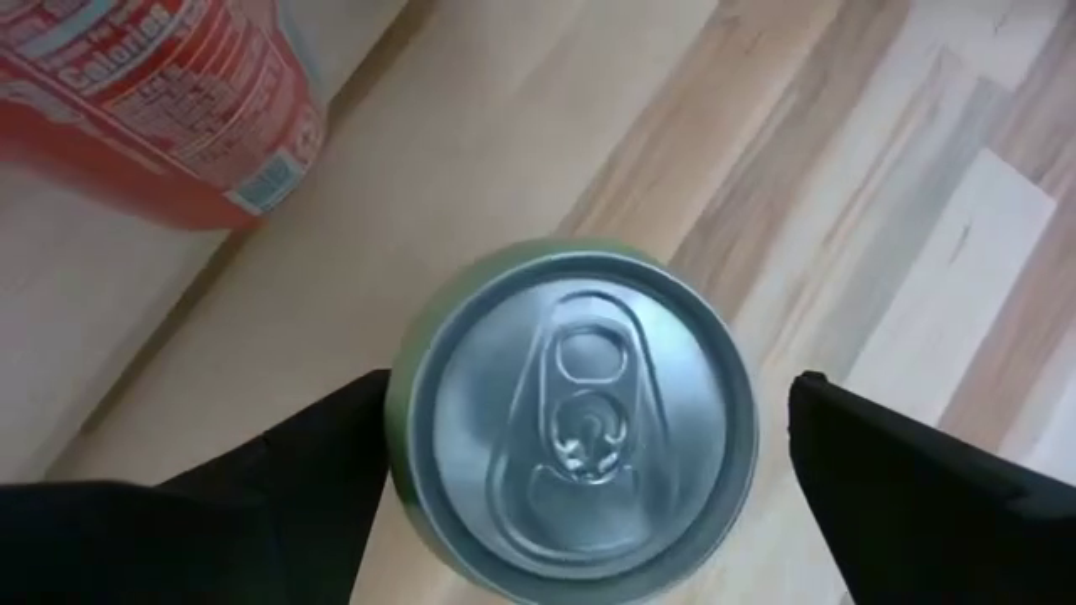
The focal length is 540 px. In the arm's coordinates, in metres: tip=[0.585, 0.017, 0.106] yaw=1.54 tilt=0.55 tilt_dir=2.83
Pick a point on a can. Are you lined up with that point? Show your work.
Can: pixel (574, 417)
Where the gripper would land: (595, 397)
Offset right in the picture ≈ -0.011 m
Offset up in the picture ≈ -0.002 m
Picture right, in the arm's axes = (cos(yaw), sin(yaw)) = (cos(1.54), sin(1.54)) = (0.031, 1.000)
Picture up, in the arm's axes = (-sin(yaw), cos(yaw)) = (-1.000, 0.031)
Move = offset right × picture right + offset up × picture up = -0.011 × (0.031, 1.000) + (-0.002) × (-1.000, 0.031) = (0.002, -0.011) m
New position = tip + move = (0.585, 0.017) + (0.002, -0.011) = (0.587, 0.006) m
Length of the move = √(0.002² + (-0.011)²) = 0.011 m
Lined up (within 0.02 m)? 0.011 < 0.02, so yes
